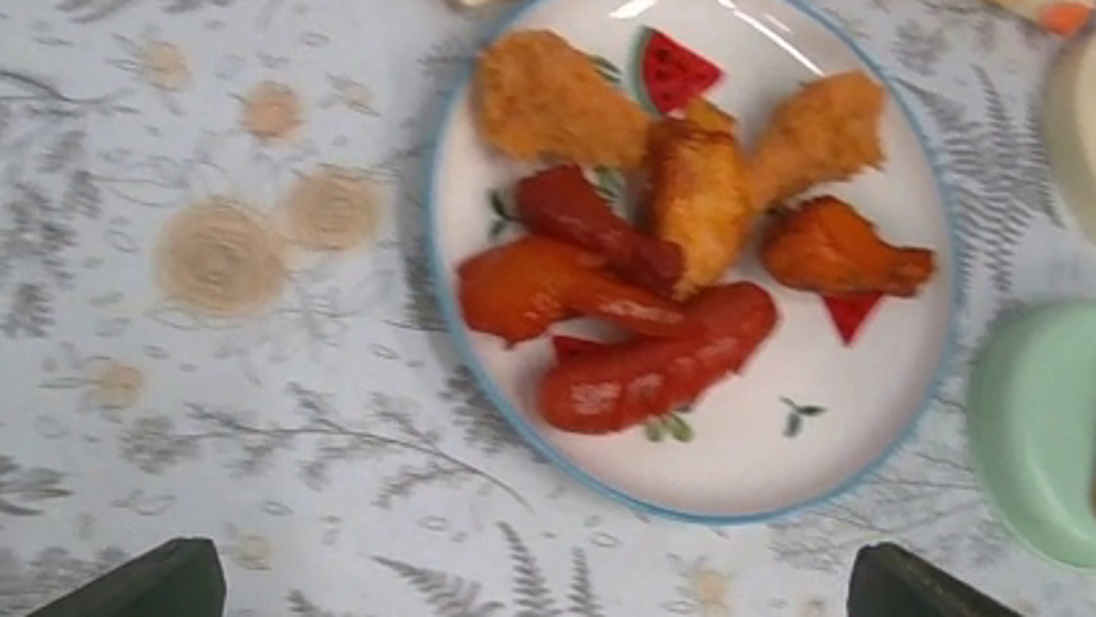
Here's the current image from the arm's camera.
The plate @ (803,423) would end up on which side, right or left, if the picture were turned through 360°?
right

From which side should air be blown at the plate @ (803,423) to move it away from the photo's middle, right or left?
left

